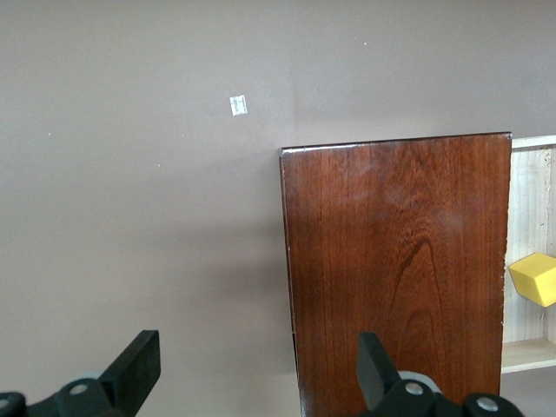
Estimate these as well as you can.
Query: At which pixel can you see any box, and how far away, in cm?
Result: column 395, row 260, 39 cm
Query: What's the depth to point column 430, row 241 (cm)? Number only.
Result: 39
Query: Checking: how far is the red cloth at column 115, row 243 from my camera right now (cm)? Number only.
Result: Not in view
